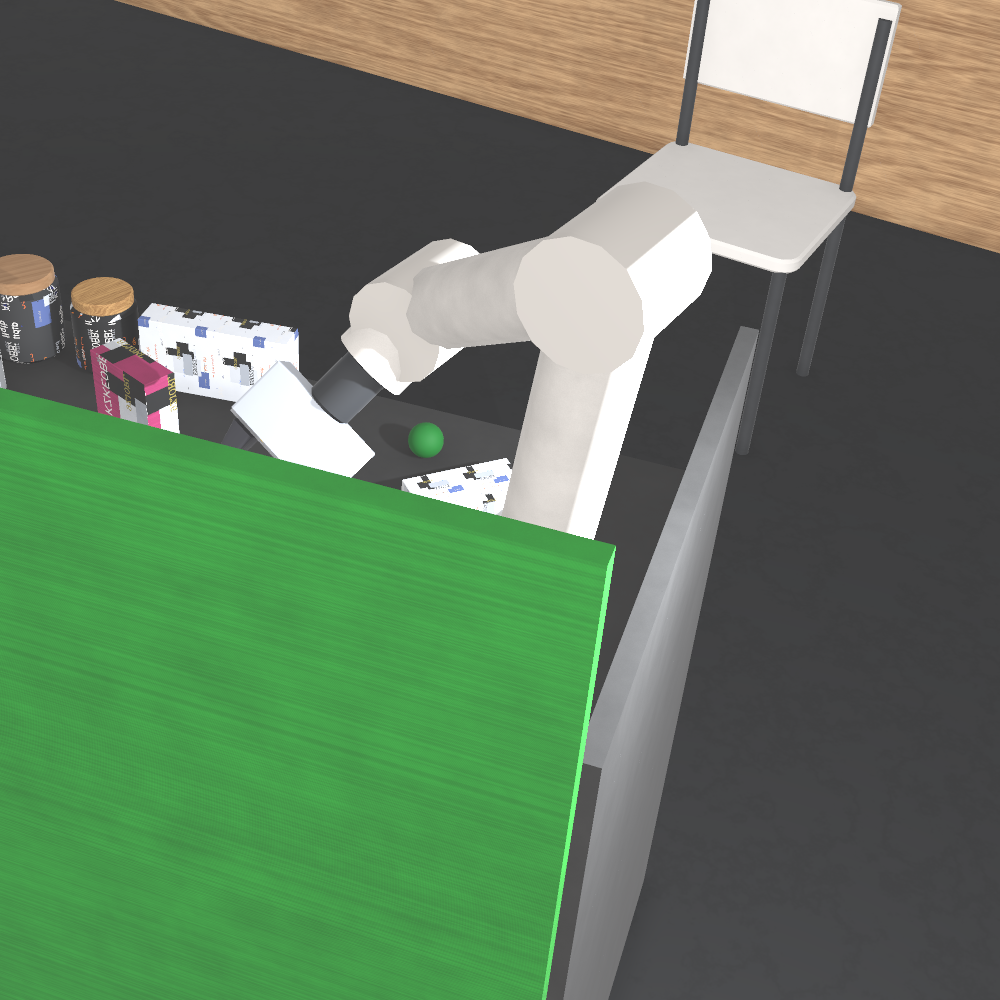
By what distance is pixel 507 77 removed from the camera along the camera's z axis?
168.76 inches

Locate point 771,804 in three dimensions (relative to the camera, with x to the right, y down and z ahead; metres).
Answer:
(0.427, 0.479, 2.187)

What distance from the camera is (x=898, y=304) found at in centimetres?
352.6

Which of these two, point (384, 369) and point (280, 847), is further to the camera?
point (384, 369)

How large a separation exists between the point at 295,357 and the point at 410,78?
307.8cm

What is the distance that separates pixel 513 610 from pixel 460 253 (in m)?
0.460

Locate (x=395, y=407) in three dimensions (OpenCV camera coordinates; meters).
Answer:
(-0.125, -0.111, 1.663)

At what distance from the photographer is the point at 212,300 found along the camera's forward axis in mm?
3307

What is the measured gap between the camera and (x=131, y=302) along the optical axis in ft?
5.384

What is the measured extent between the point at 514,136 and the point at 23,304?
2.784 m

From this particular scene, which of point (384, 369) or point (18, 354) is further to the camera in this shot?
point (18, 354)

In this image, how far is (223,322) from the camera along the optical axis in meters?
1.614

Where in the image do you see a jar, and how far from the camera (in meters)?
(102, 316), 1.622 meters

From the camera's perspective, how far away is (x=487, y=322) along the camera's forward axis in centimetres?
102.1

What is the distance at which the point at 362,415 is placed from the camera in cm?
164.5

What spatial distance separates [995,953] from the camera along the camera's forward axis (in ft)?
6.546

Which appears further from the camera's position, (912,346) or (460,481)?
(912,346)

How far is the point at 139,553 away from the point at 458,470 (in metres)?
0.633
